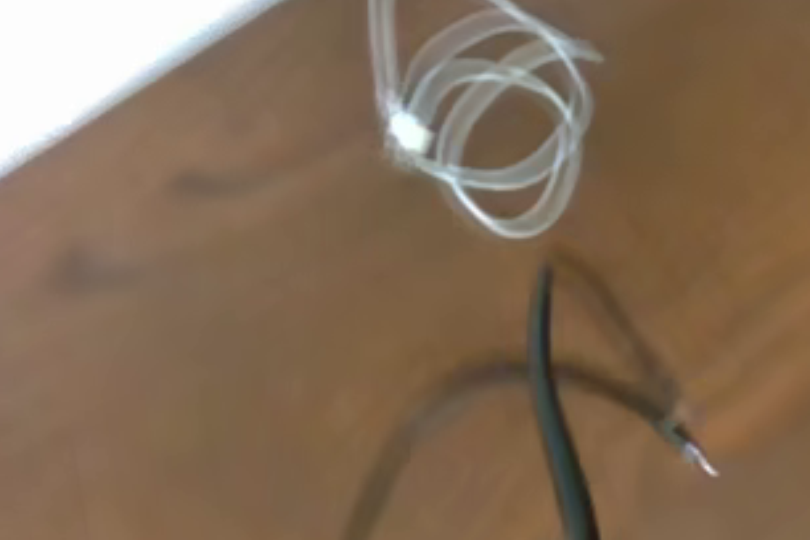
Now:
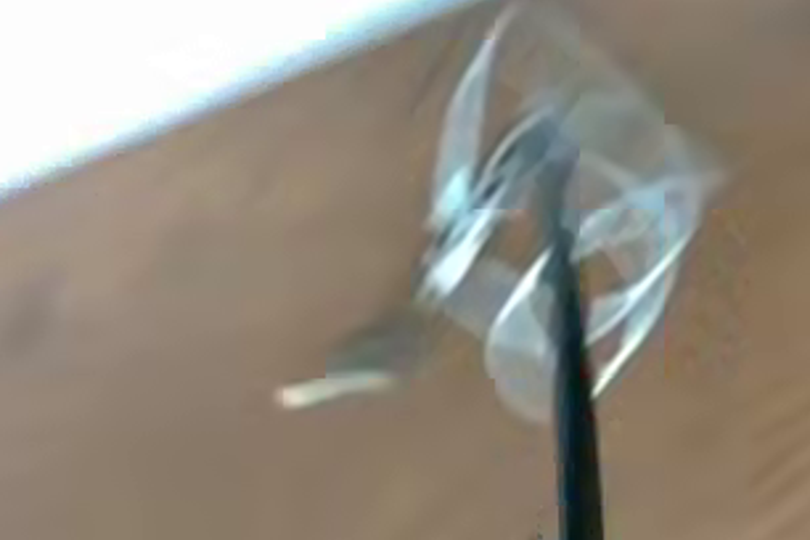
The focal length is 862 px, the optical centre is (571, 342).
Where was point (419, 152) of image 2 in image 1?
[358, 71]
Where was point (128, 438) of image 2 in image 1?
[164, 335]
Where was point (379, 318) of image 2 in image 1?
[348, 207]
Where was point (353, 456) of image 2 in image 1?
[345, 316]
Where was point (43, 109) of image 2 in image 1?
[48, 87]
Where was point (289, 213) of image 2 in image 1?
[261, 138]
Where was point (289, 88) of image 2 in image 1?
[243, 40]
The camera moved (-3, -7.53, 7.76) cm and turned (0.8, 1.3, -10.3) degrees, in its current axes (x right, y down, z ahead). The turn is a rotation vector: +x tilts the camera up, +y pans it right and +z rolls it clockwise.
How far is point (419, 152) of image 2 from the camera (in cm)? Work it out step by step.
In image 1: (358, 71)
Lens distortion: small
Without the rotation = (358, 71) rotated by (-0.8, -1.3, 10.3) degrees = (389, 47)
Disparity in y = 47 - 152 = -105 px
Pixels from centre = 47 - 342 = -295 px
Depth = (focal length × move down - pixels from centre × move ahead) / disparity = (862 × (-7.53) - (-295) × 7.76) / (-105) = (-6490.86 - (-2289.2)) / (-105) = -4201.66 / (-105) = 40.0 cm
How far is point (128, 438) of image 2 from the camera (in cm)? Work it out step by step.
In image 1: (164, 335)
Lens distortion: small
Without the rotation = (164, 335) rotated by (-0.8, -1.3, 10.3) degrees = (147, 272)
Disparity in y = 272 - 438 = -166 px
Pixels from centre = 272 - 342 = -70 px
Depth = (focal length × move down - pixels from centre × move ahead) / disparity = (862 × (-7.53) - (-70) × 7.76) / (-166) = (-6490.86 - (-543.2)) / (-166) = -5947.66 / (-166) = 35.8 cm
